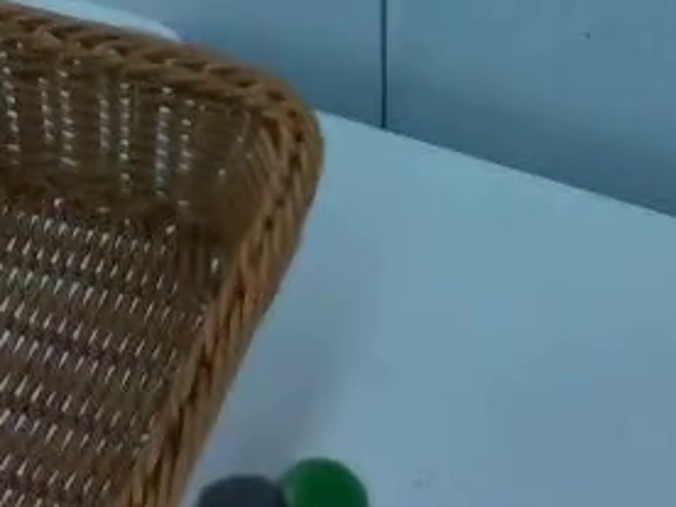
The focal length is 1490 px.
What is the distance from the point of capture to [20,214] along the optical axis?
28.59 inches

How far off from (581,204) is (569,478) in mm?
164

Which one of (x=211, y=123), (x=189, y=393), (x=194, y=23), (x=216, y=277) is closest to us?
(x=189, y=393)

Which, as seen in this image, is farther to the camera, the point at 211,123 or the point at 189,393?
the point at 211,123

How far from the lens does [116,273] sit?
2.302 feet

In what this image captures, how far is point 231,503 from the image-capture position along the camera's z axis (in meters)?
0.112

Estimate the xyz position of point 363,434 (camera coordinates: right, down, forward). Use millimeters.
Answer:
(12, 83, 691)

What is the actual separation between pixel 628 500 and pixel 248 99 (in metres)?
0.246

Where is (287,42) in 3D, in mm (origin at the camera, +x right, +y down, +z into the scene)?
(-29, -120, 843)

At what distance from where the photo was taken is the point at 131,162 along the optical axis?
0.685 metres

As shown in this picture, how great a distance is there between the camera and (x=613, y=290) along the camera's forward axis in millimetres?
741

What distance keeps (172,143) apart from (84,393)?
0.117m

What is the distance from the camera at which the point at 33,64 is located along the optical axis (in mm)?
655

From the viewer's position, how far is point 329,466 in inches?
25.17

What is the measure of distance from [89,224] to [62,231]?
0.52 inches

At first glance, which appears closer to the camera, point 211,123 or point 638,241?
point 211,123

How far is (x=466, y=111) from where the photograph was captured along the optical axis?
82.3cm

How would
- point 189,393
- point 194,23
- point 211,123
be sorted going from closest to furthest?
1. point 189,393
2. point 211,123
3. point 194,23

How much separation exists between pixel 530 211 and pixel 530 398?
115 millimetres

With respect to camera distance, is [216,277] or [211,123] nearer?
[211,123]

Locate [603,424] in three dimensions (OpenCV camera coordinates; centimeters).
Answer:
(12.2, 7.9, 69.2)

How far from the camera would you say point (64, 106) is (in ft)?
2.199

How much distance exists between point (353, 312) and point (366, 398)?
0.165 feet
